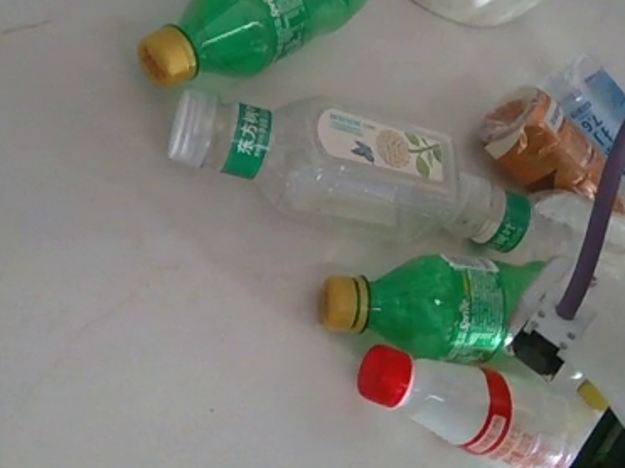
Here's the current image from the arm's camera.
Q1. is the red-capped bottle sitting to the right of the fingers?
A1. Yes

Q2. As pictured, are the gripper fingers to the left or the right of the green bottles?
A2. Left

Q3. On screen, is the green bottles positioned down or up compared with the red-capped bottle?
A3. Up

